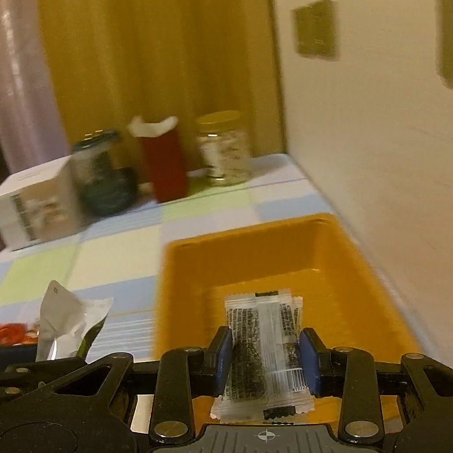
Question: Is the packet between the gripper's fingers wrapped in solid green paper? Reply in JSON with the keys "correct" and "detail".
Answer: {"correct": false, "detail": "The packet has a clear wrapper with dark printing on it, not solid green paper."}

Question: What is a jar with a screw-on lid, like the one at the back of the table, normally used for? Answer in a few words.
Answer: Storing food or small items

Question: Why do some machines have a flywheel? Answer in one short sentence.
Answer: A flywheel stores spinning energy and helps the machine run smoothly.

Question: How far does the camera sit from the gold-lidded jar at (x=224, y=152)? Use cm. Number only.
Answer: 61.4

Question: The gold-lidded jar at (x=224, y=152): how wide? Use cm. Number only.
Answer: 10.1

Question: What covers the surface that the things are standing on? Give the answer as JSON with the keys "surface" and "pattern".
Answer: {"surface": "a table with a cloth or cover", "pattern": "checks in pale blue, green and white"}

